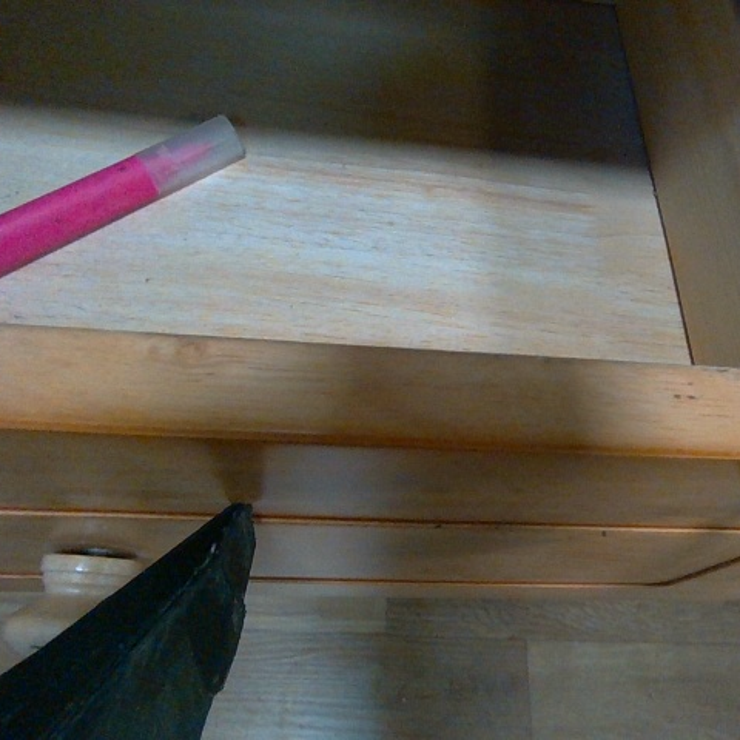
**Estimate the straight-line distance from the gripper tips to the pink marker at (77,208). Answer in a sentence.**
The separation between the fingertips and the pink marker at (77,208) measures 17.9 centimeters.

